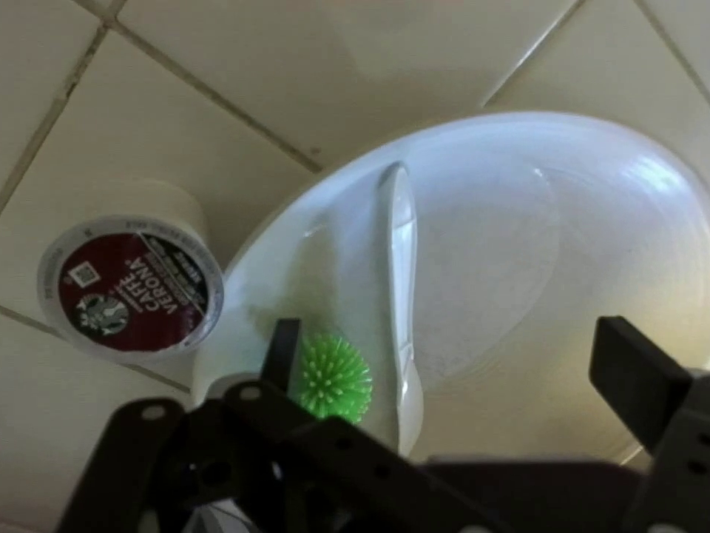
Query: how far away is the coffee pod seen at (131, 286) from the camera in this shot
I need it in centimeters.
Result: 15.3 cm.
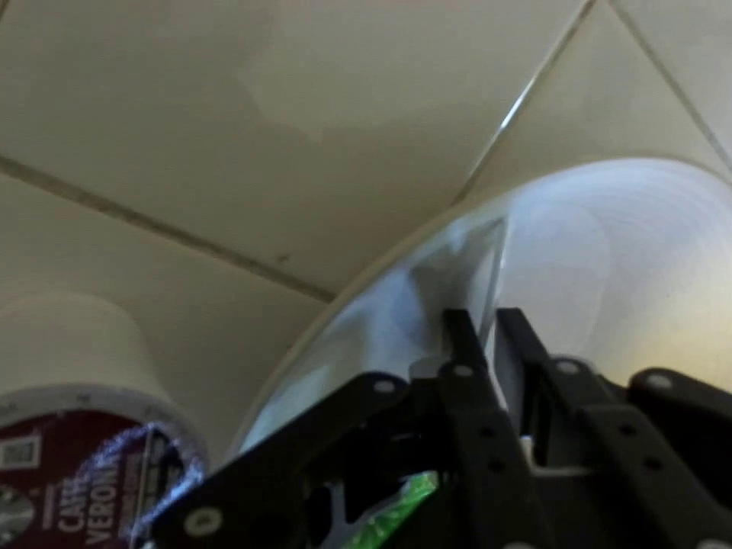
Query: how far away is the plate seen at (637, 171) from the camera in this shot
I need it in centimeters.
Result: 16.7 cm.
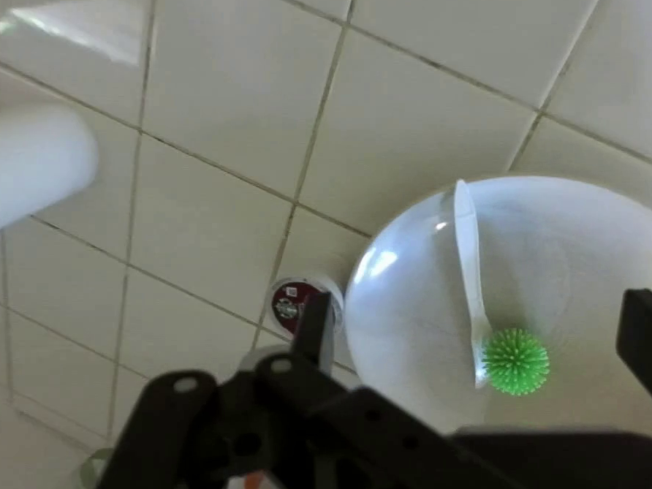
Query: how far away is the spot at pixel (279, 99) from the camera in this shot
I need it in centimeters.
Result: 32.1 cm.
